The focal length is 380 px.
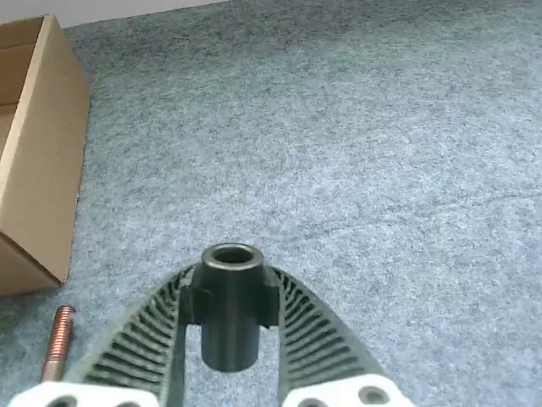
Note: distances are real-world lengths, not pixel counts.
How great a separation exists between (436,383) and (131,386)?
153mm

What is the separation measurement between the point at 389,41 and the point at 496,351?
0.850 feet

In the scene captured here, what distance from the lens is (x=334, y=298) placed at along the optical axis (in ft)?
0.68

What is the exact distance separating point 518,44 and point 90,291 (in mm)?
371

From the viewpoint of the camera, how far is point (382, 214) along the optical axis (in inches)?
9.23

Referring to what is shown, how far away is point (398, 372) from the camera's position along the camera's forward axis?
182 millimetres

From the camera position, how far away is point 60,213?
0.23 meters

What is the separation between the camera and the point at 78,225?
0.25m

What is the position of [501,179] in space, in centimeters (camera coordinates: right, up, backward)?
(14.8, 1.0, -24.2)

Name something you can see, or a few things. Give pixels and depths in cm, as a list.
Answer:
- held sleeve [230,326]: 11.3 cm

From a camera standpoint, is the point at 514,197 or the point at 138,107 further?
the point at 138,107

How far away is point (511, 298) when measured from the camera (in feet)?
0.65

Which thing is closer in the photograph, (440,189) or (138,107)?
(440,189)

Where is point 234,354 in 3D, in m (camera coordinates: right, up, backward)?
(-0.009, -0.047, -0.116)

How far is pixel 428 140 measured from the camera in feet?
0.87

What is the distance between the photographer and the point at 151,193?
256mm

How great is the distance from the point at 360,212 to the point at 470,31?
0.22 metres

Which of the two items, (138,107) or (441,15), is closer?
(138,107)
